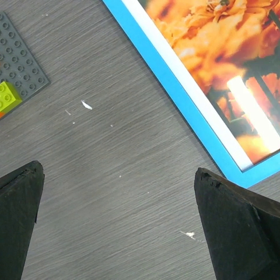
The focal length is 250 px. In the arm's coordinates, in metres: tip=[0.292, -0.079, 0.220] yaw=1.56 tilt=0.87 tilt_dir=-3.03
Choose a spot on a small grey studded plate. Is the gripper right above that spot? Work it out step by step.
Small grey studded plate: at (20, 65)
Where the gripper would land: (142, 152)
Offset right in the image ≈ -0.176 m
Offset up in the image ≈ 0.126 m
Image right, in the arm's axes = (cos(yaw), sin(yaw)) = (cos(1.56), sin(1.56)) = (0.011, 1.000)
Image up, in the arm's axes = (-sin(yaw), cos(yaw)) = (-1.000, 0.011)
Move = offset right · image right + offset up · image up = -0.176 · (0.011, 1.000) + 0.126 · (-1.000, 0.011) = (-0.128, -0.175) m
New position = tip + move = (0.292, -0.079) + (-0.128, -0.175) = (0.164, -0.254) m
Length of the move = √((-0.128)² + (-0.175)²) = 0.217 m
Lined up (within 0.02 m)? 0.217 ≥ 0.02, so no
